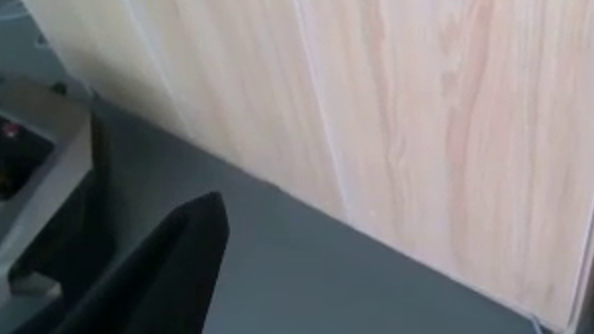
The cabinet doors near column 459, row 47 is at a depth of 65.6 cm.
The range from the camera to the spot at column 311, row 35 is 80.1 cm.
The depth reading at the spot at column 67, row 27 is 123.4 cm.
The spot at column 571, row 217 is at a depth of 70.2 cm.
